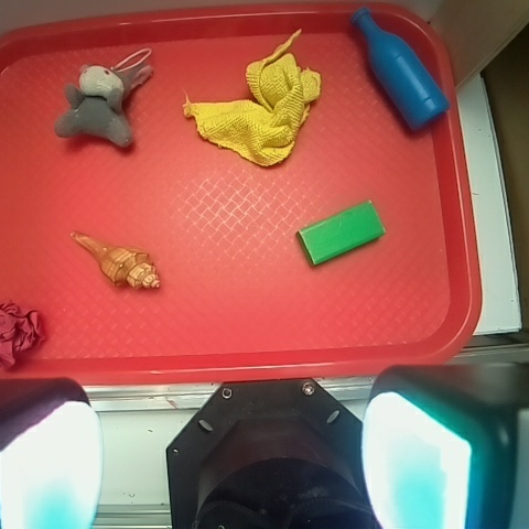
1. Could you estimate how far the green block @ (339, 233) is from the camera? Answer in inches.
11.0 inches
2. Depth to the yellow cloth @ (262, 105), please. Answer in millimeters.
297 millimeters
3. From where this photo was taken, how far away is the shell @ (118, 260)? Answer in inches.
11.0 inches
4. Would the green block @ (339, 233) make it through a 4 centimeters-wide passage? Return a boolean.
true
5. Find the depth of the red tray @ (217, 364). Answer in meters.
0.273 meters
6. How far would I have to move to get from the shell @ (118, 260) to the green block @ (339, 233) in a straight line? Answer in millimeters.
172 millimeters
